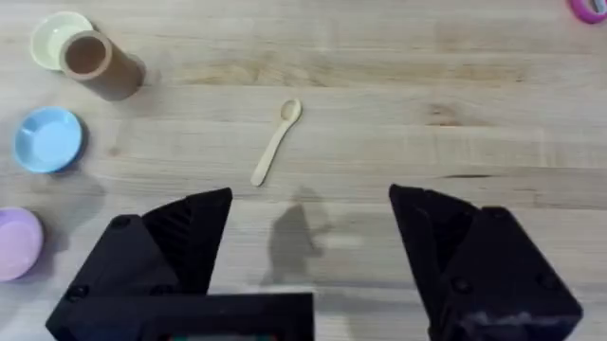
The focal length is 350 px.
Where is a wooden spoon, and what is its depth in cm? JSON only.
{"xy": [276, 141], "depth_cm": 39.4}
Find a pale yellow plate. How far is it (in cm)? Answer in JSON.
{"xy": [52, 37], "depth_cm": 43.3}
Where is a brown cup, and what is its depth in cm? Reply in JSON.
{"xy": [98, 64], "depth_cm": 39.1}
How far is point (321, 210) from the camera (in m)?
0.38
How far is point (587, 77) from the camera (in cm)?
39.9
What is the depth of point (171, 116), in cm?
41.0
